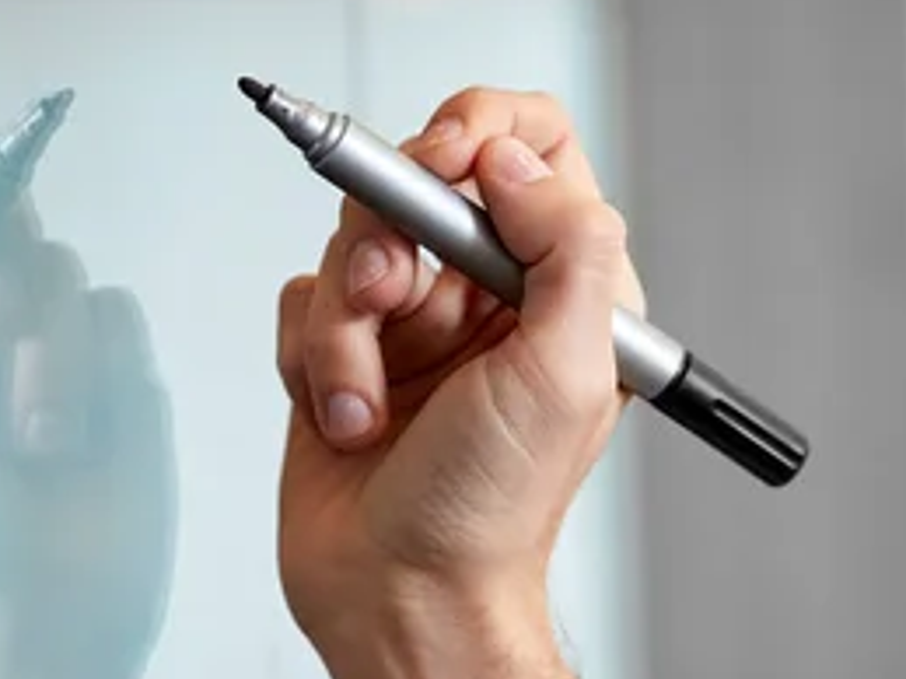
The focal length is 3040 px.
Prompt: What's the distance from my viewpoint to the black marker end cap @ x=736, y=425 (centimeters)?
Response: 68 cm.

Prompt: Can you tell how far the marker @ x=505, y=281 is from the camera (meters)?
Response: 0.65 m.

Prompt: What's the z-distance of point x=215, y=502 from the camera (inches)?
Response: 27 in.

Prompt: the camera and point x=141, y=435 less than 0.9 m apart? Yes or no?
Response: Yes.

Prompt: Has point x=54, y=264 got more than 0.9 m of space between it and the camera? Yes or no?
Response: No.

